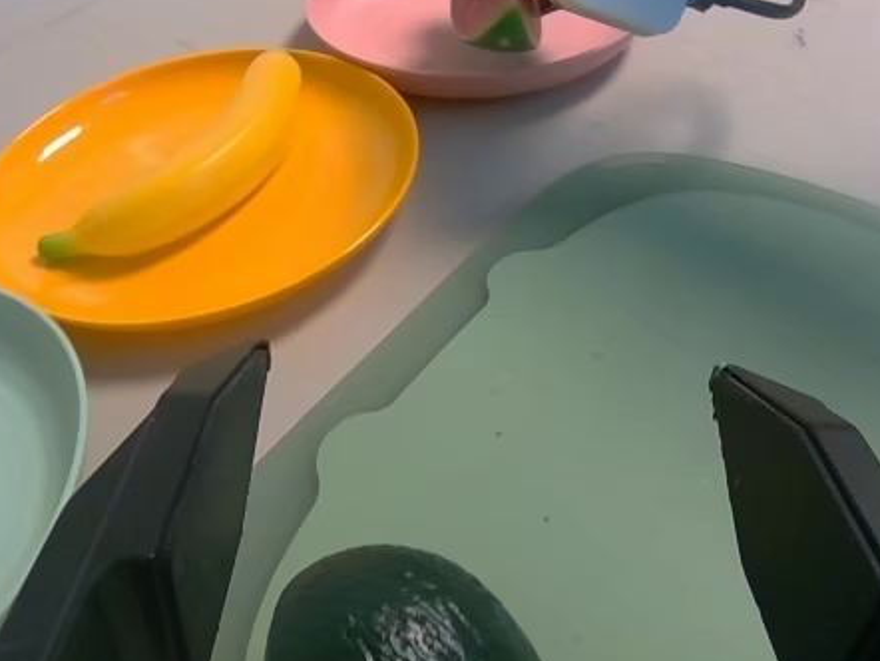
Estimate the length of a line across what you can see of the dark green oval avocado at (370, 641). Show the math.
Real size ~ 5.4 cm
Edge pixels: (266, 658), (513, 618)
Size in pixels = sqrt((513 - 266)**2 + (658 - 618)**2) = 250 px
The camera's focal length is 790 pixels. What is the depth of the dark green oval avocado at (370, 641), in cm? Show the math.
Depth = focal length * real size / size in pixels = 790 * 5.4 / 250 = 17.1 cm
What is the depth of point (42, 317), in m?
0.295
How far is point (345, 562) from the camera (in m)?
0.174
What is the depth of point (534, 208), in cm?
34.8
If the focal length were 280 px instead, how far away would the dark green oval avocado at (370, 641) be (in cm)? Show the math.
Depth = focal length * real size / size in pixels = 280 * 5.4 / 250 = 6.0 cm
